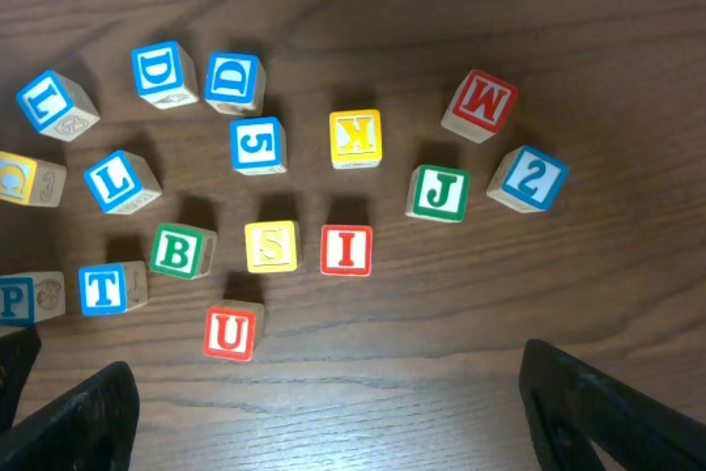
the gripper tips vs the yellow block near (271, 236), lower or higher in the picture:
lower
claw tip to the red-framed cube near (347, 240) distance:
6.4 in
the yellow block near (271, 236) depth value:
10.1 in
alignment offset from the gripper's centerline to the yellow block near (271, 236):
left 1.1 in, down 1.5 in
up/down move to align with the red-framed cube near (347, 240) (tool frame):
down 1.5 in
